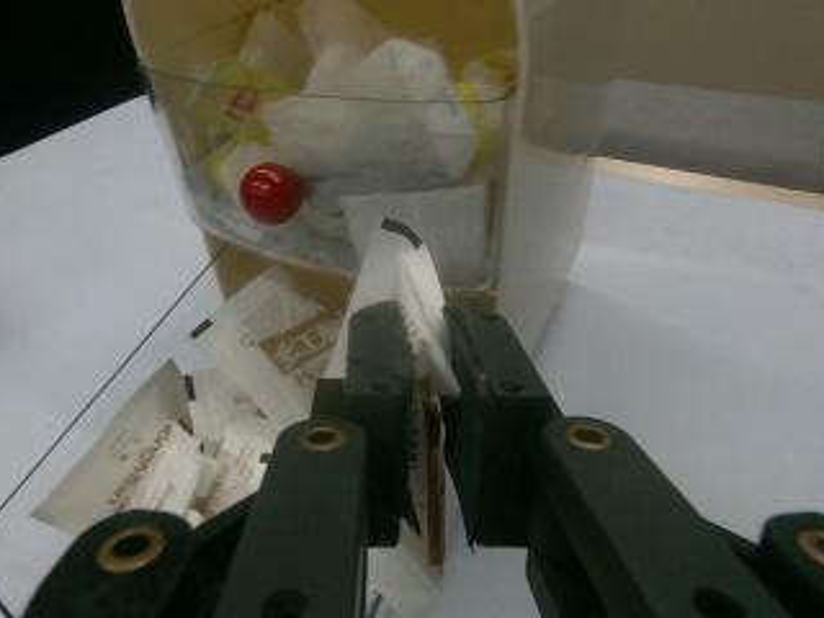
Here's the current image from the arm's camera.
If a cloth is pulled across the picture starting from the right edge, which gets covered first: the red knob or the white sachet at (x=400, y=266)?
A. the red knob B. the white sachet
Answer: B. the white sachet
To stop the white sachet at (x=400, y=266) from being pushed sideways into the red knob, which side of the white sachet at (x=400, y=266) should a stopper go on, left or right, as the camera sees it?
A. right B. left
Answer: B. left
